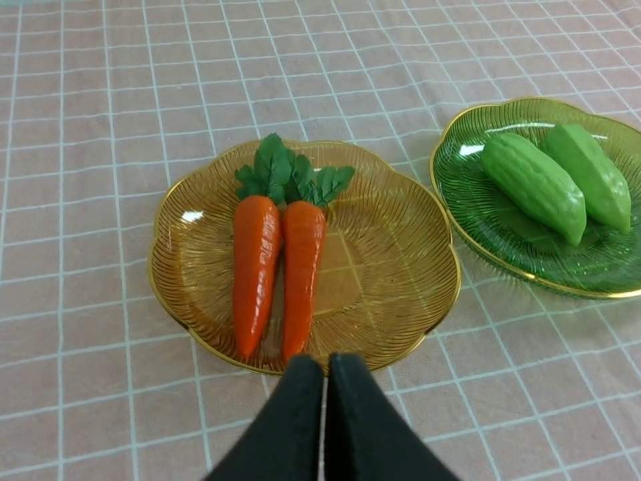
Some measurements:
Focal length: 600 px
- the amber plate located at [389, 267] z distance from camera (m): 0.525
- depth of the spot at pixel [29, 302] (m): 0.477
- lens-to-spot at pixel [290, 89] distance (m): 0.673
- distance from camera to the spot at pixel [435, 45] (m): 0.752
